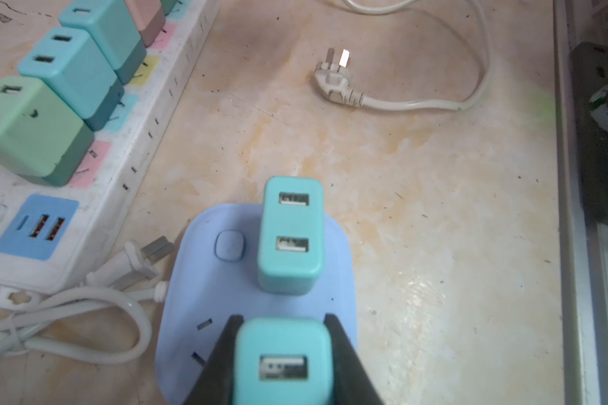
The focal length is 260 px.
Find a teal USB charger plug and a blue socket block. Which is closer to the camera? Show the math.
Teal USB charger plug: pixel (283, 356), depth ≈ 6.7 cm
Blue socket block: pixel (66, 59), depth ≈ 14.7 cm
Comparison: 6.7 < 14.7
Answer: teal USB charger plug
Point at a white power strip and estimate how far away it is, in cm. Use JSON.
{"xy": [66, 246], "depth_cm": 14.3}
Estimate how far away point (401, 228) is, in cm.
18.4
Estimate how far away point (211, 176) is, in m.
0.199
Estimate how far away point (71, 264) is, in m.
0.140
